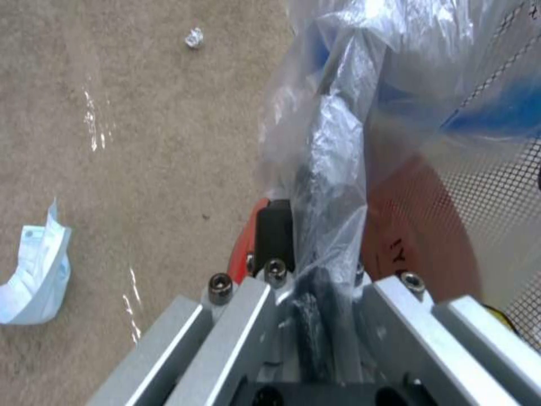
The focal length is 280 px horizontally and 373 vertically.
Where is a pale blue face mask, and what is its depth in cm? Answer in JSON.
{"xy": [34, 271], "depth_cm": 34.0}
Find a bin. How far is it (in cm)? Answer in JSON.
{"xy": [515, 172], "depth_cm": 17.9}
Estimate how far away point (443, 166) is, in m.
0.207
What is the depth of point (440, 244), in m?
0.216
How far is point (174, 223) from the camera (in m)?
0.427
